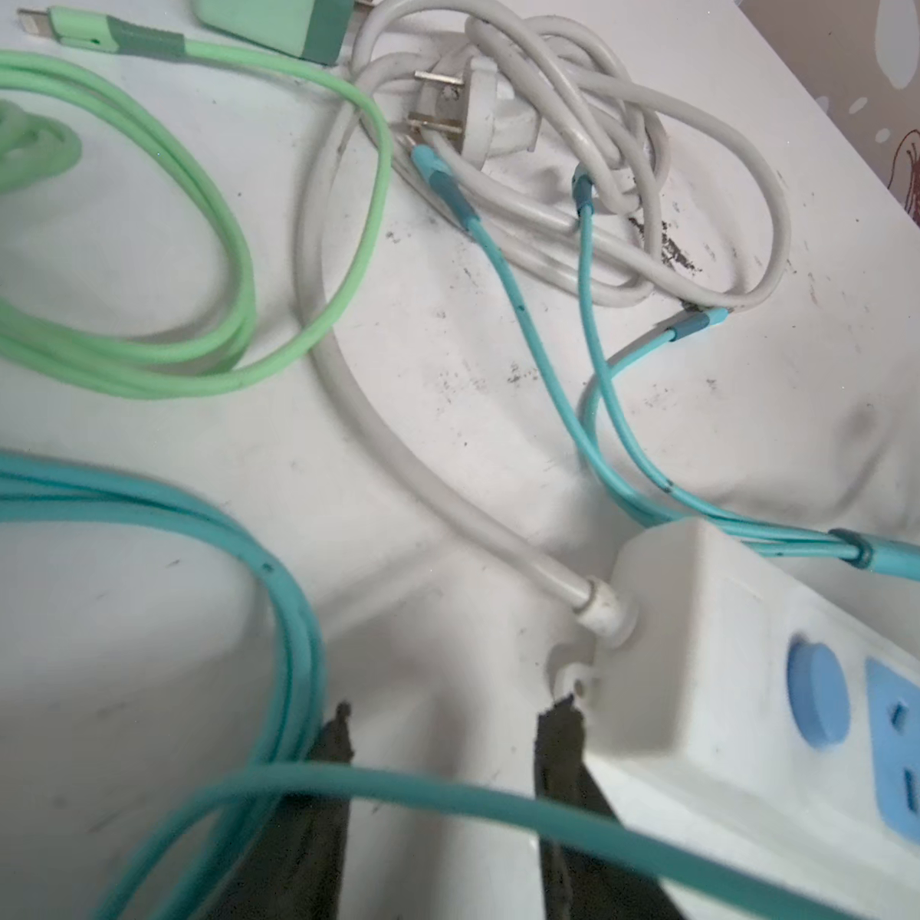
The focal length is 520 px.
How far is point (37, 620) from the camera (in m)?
0.09
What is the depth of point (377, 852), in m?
0.09
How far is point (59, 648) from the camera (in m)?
0.09
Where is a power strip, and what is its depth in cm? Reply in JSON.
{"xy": [754, 704], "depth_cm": 10.2}
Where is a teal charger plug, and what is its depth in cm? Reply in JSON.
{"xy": [304, 33], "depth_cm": 16.2}
